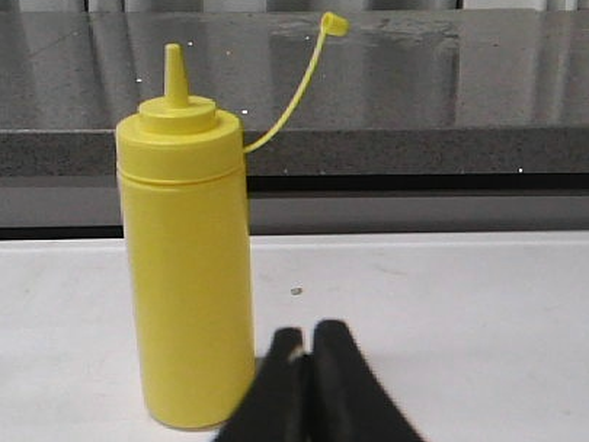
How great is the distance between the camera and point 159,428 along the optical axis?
40.1 cm

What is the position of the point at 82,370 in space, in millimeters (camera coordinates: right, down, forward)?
(-130, 91, 449)

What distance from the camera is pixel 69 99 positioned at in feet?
2.14

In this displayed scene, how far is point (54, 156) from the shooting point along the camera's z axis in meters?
0.58

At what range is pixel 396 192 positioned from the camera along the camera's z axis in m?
0.61

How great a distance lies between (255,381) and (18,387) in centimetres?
38.3

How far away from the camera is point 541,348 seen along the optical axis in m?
0.46

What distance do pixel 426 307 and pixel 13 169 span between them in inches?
13.62

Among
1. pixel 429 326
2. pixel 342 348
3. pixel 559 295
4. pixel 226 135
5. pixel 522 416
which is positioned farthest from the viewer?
pixel 559 295

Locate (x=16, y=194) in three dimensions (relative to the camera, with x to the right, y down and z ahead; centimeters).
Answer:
(-23.2, -2.3, 60.7)

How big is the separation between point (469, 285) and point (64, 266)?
0.31 meters

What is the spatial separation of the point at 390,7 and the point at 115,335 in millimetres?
822

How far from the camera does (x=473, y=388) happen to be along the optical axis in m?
0.42

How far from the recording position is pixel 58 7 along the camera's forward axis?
111.3 cm

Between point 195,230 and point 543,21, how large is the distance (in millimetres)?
796

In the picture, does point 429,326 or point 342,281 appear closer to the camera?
point 429,326

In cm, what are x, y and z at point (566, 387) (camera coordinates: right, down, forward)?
(15.9, 9.7, 42.3)

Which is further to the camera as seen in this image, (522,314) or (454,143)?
(454,143)

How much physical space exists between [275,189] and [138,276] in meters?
0.26

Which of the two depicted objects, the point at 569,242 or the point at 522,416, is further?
the point at 569,242

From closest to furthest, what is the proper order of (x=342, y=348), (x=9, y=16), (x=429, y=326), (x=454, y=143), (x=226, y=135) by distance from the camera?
(x=342, y=348), (x=226, y=135), (x=429, y=326), (x=454, y=143), (x=9, y=16)

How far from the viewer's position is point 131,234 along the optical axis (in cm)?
35.5

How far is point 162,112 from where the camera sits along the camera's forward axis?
33.9cm
